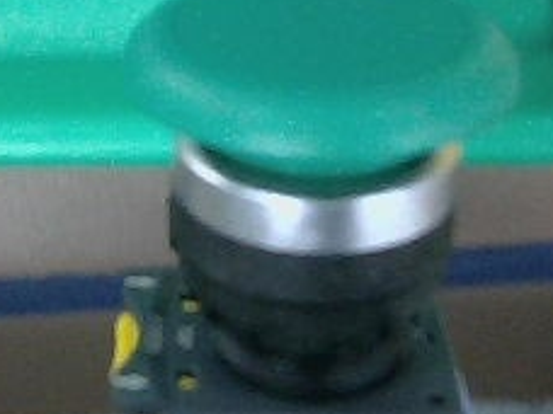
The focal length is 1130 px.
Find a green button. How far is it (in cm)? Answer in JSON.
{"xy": [316, 61], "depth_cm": 11.4}
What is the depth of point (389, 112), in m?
0.107
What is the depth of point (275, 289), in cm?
11.4
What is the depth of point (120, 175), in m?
0.265
